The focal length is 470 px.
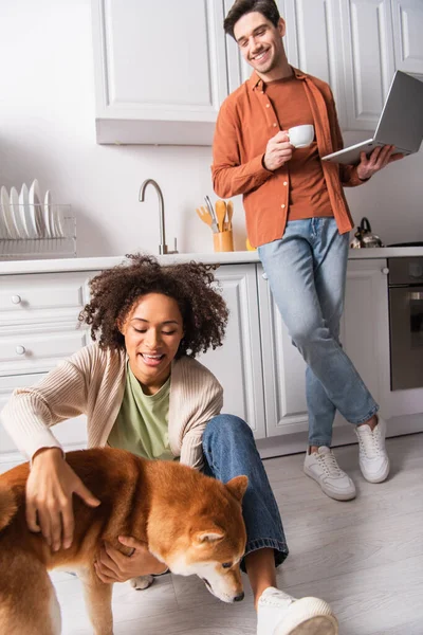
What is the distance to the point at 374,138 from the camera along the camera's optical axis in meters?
1.58

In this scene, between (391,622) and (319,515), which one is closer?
(391,622)

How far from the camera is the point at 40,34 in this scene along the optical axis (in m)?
2.25

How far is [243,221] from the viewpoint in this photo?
2535mm

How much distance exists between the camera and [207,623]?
3.35 feet

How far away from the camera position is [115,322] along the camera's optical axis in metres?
1.16

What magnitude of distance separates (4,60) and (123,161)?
692mm

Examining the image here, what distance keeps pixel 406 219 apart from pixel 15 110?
2195 mm

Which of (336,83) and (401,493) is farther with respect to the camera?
(336,83)

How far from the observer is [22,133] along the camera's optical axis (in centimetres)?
226

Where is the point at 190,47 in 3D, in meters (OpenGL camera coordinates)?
(-0.09, 1.18, -2.06)

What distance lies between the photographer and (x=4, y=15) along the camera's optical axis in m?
2.21

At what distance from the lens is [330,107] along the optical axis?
5.76ft

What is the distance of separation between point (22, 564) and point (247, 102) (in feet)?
5.27

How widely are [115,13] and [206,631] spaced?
219 centimetres

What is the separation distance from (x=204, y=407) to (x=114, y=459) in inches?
11.2

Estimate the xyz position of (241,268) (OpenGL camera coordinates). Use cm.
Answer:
(12, 20, -191)

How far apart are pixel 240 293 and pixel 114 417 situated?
3.15 ft

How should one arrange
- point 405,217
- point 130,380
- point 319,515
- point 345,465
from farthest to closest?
point 405,217 > point 345,465 > point 319,515 > point 130,380

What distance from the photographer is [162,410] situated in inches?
45.4

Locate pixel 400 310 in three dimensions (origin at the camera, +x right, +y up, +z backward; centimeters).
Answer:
(84, 3, -211)

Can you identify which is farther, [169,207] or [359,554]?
[169,207]

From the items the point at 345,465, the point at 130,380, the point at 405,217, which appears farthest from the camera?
the point at 405,217
